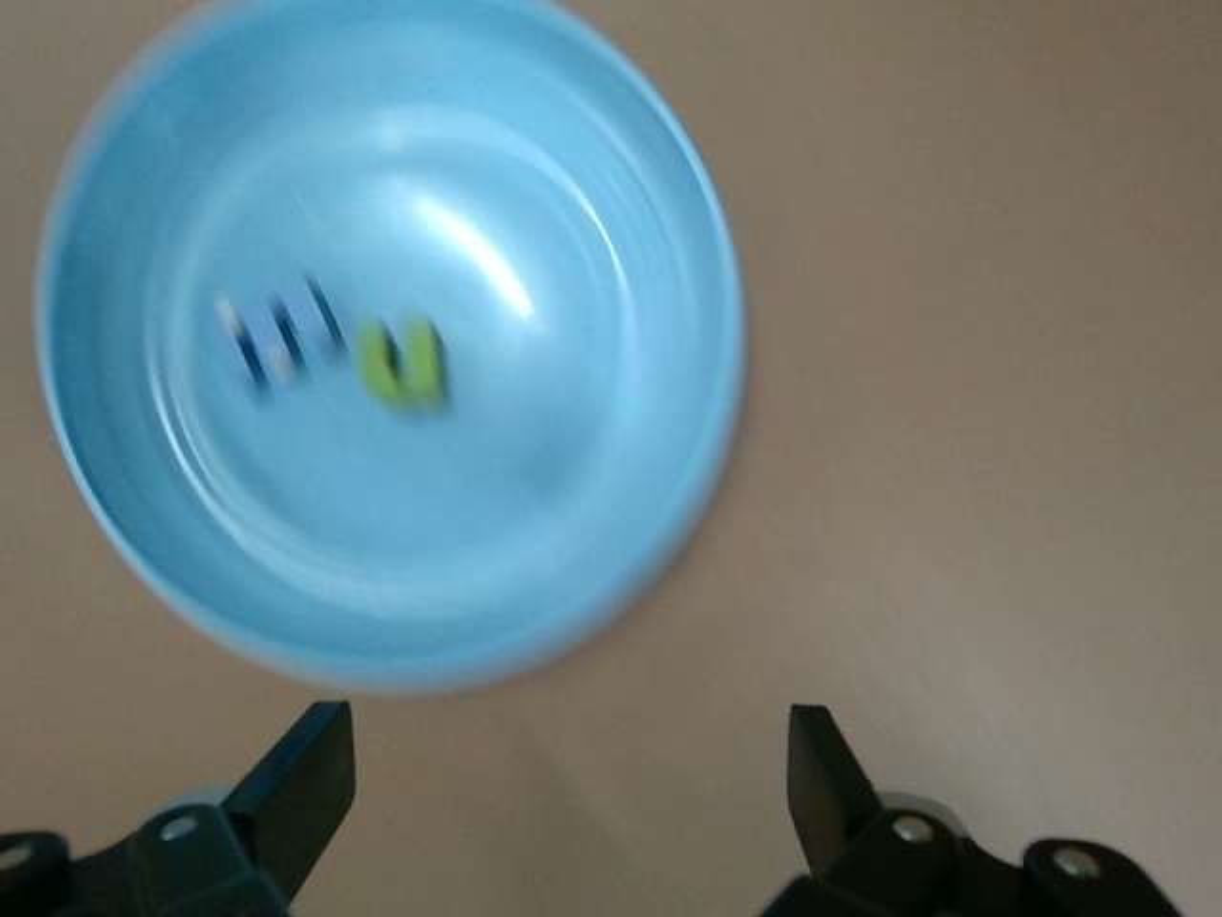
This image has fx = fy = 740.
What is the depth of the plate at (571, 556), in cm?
20.9
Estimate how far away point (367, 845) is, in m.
0.240
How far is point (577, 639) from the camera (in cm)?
23.5
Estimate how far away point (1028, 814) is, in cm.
23.4
